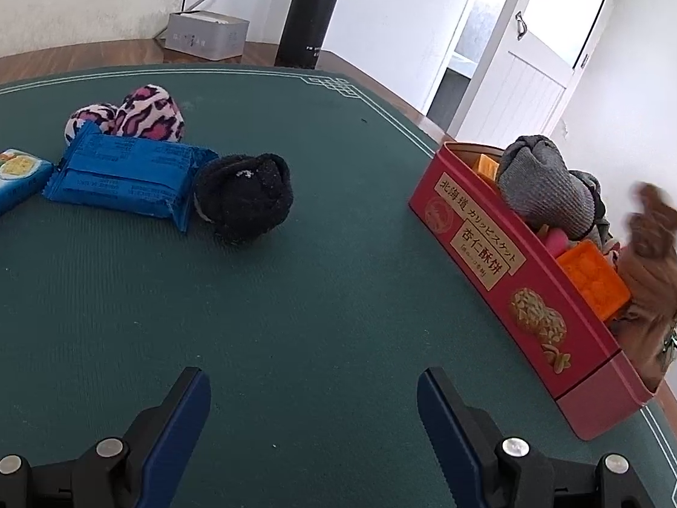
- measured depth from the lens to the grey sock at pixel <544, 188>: 20 cm
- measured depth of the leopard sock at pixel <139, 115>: 21 cm
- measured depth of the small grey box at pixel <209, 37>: 44 cm
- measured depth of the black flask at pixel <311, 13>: 47 cm
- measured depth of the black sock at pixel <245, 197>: 19 cm
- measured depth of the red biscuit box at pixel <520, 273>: 22 cm
